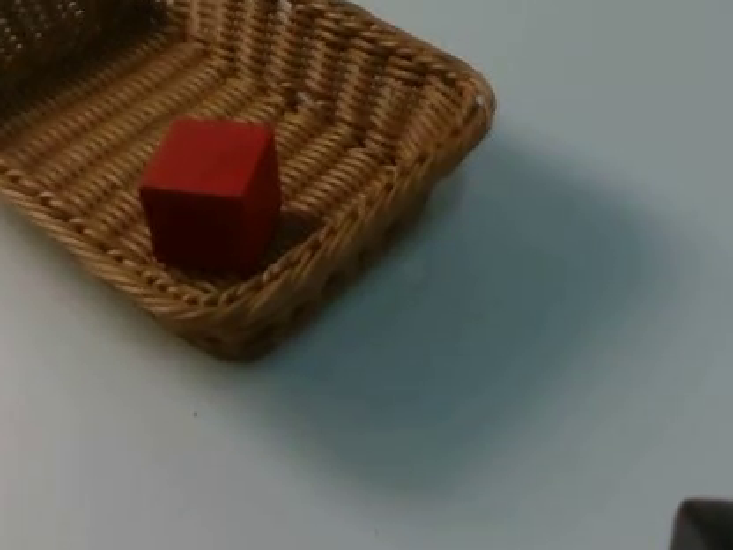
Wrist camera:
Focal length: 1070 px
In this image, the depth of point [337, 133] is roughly 572mm.
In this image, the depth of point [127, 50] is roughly 627mm.
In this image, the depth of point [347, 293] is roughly 509mm.
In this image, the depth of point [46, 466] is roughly 449mm.
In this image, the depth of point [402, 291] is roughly 509mm.
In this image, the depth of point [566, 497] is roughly 434mm.
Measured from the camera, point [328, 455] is 449mm away.
